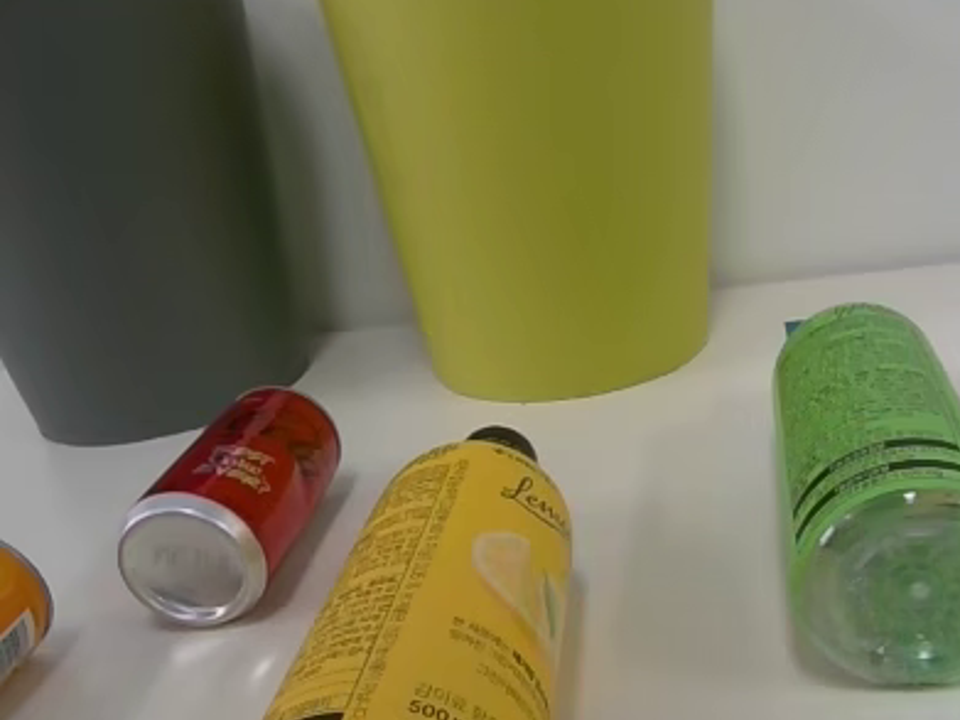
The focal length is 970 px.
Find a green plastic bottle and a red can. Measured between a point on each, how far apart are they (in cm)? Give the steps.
Green plastic bottle: at (894, 490), depth ≈ 23.8 cm
Red can: at (232, 504), depth ≈ 32.9 cm
Difference in the image plane ≈ 19.8 cm
Depth difference = 32.9 - 23.8 = 9.1 cm
Total distance = √(difference in the image plane² + depth difference²) = √(19.8² + 9.1²) = 21.8 cm
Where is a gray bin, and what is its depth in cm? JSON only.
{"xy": [138, 183], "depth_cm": 46.3}
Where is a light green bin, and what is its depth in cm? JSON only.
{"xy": [536, 121], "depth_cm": 42.6}
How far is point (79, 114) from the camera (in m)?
0.436
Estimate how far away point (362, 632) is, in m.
0.210
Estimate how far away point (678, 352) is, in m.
0.508
